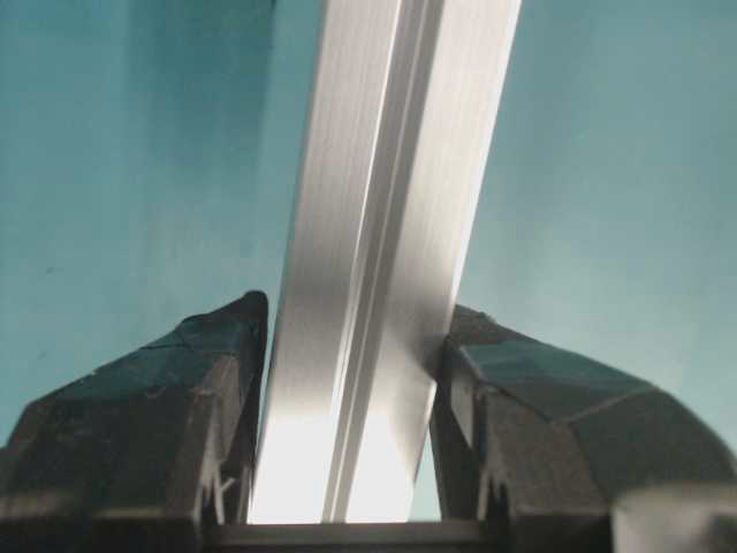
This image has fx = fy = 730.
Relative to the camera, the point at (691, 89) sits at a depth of 30 centimetres.
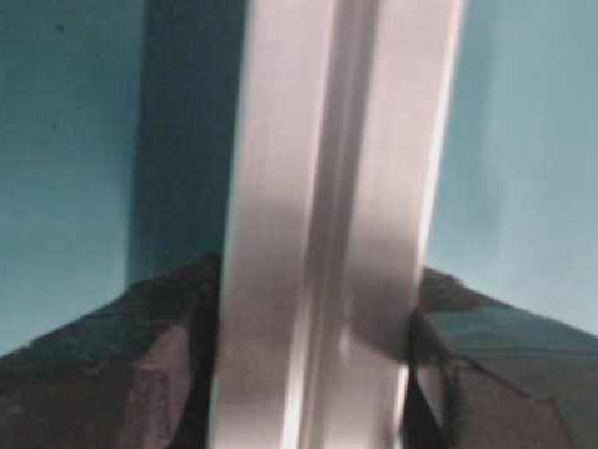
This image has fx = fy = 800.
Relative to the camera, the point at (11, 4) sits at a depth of 16 centimetres.
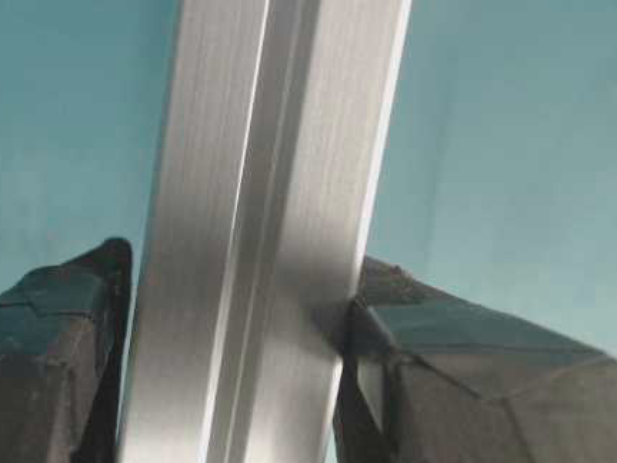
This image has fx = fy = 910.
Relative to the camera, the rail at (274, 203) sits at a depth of 12 centimetres.
